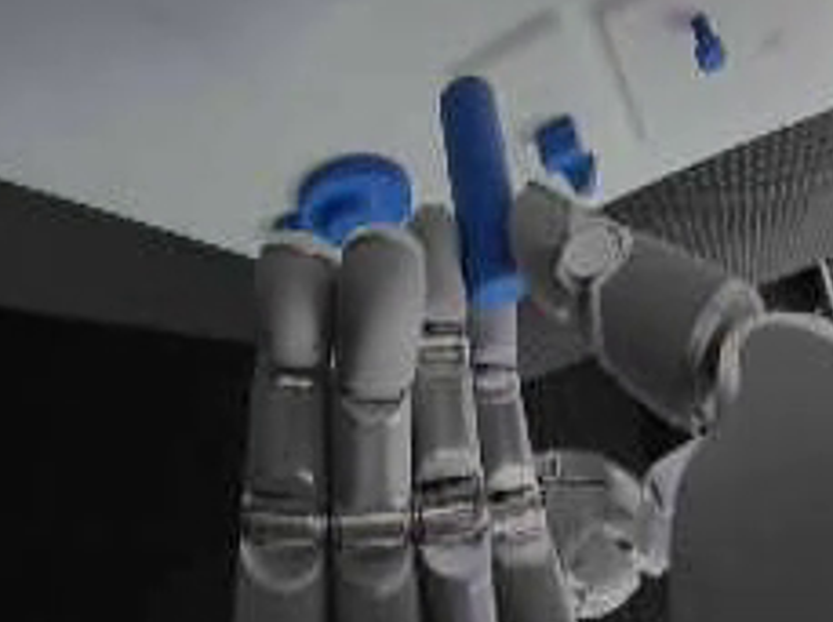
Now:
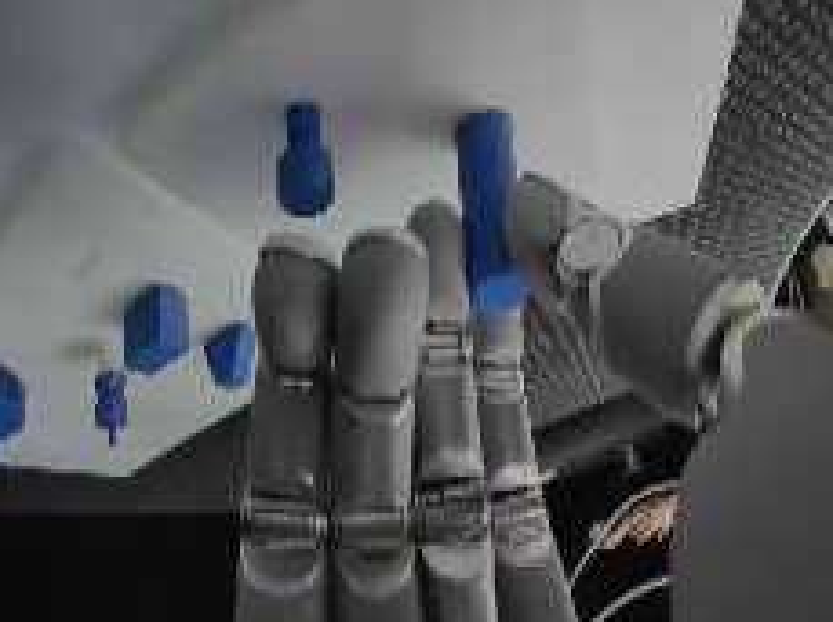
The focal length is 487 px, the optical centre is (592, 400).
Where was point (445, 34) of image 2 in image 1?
out of view
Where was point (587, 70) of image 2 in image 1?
[822, 13]
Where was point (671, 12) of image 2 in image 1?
out of view
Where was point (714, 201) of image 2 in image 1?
out of view
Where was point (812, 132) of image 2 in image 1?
out of view
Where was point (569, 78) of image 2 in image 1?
[813, 16]
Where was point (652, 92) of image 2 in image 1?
out of view
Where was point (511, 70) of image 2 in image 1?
[790, 11]
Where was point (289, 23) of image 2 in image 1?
out of view
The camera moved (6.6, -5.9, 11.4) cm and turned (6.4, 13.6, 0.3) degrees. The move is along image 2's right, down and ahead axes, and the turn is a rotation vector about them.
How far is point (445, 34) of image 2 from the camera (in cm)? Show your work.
Same point in image 1: out of view, so can't triangulate
Depth by eye ≈ 9.6 cm
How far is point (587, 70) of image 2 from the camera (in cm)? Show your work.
Same point in image 1: (822, 13)
Lens distortion: too large to triangulate
Depth by eye ≈ 12.9 cm
